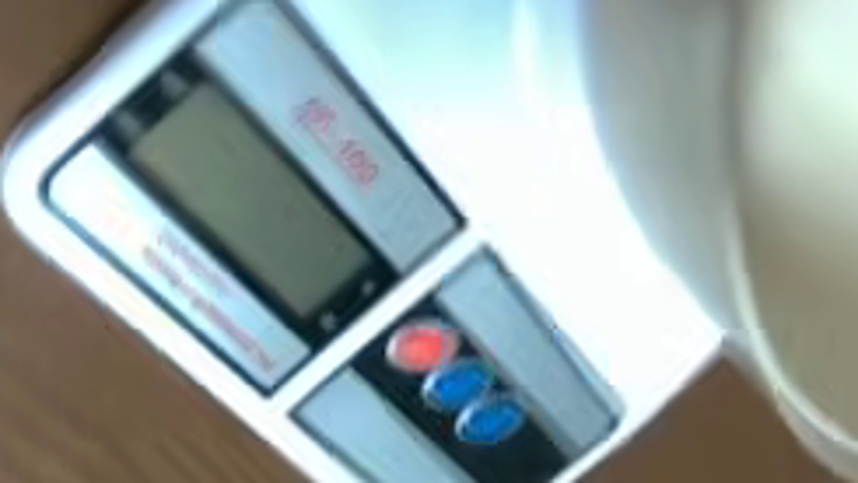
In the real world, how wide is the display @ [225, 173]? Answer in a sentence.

That'd be about 0.8 inches.

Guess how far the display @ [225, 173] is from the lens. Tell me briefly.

Looks like 8.2 inches.

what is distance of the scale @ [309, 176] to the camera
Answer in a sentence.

Its depth is about 8.4 inches.

